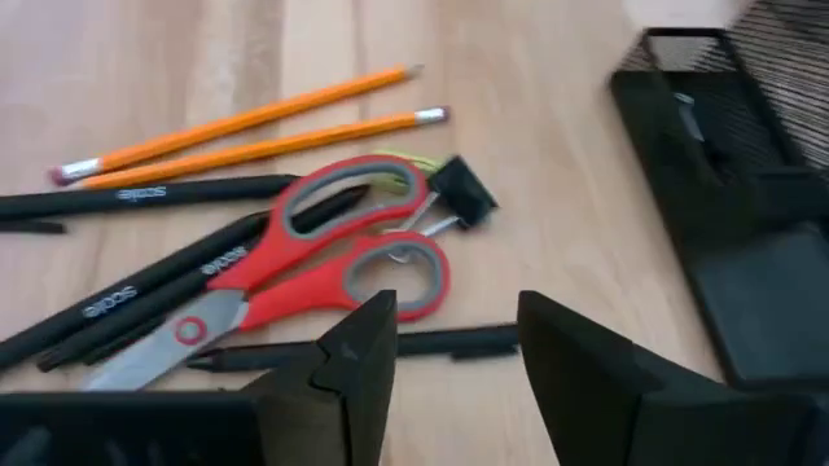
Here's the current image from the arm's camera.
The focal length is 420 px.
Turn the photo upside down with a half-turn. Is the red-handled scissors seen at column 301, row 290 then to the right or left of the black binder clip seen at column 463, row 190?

right

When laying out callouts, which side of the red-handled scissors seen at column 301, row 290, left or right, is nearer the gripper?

right

